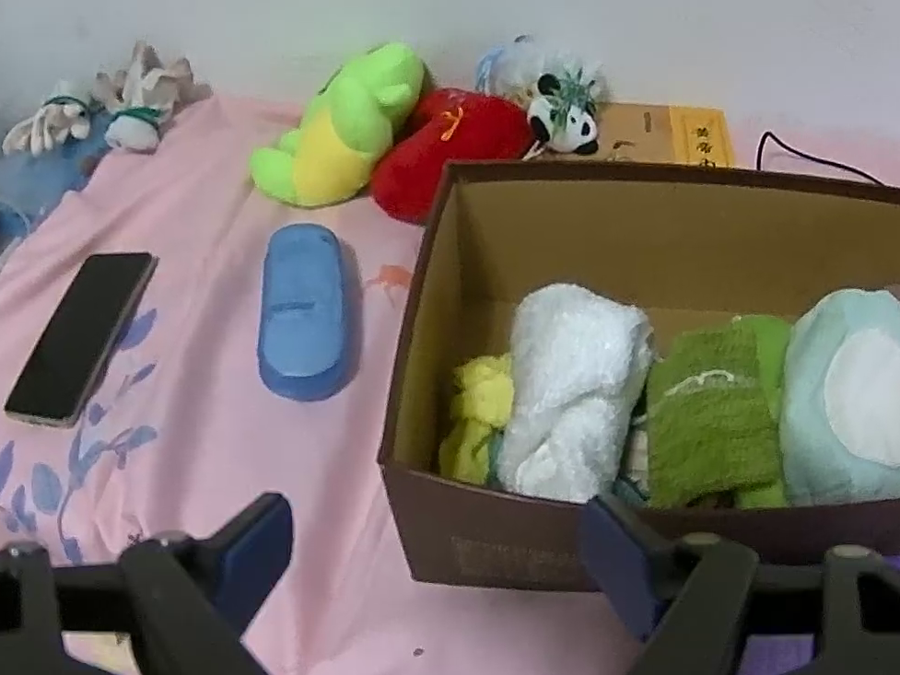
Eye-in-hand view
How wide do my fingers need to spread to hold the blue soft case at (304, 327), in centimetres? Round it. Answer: 6 cm.
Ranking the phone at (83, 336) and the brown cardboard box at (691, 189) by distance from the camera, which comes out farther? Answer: The phone.
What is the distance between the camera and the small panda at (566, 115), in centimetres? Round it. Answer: 55 cm.
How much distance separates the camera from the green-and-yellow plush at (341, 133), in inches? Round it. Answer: 20 in.
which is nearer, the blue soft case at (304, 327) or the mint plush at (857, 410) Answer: The mint plush.
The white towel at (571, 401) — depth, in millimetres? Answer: 284 mm.
